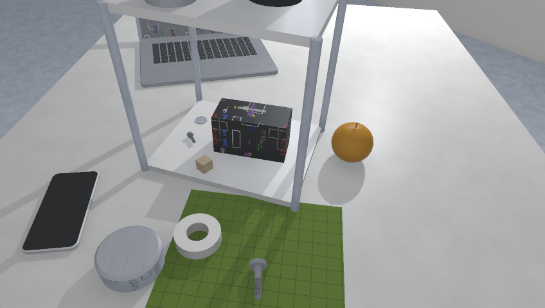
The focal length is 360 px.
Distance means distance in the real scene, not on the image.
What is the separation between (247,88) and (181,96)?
15.3cm

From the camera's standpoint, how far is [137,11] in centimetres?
44.3

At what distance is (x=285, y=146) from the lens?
24.71 inches

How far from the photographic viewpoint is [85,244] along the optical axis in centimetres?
52.2

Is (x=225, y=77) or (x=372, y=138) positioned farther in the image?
(x=225, y=77)

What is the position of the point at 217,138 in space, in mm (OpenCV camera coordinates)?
(-97, -28, 640)

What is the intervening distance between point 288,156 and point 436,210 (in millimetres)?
263

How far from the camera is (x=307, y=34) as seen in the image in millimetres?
403

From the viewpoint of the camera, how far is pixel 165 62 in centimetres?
90.6

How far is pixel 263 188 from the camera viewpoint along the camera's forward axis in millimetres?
601

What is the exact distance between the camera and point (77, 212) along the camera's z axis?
21.77 inches

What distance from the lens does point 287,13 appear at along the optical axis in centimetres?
44.7

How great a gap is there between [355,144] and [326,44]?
51.8cm

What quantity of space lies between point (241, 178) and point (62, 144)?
350mm

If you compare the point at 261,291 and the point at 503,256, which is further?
the point at 503,256

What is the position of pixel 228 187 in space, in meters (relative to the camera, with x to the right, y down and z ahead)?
(-0.073, 0.055, 0.603)

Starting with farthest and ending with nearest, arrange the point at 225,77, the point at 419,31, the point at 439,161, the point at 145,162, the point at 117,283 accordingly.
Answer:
the point at 419,31
the point at 225,77
the point at 439,161
the point at 145,162
the point at 117,283
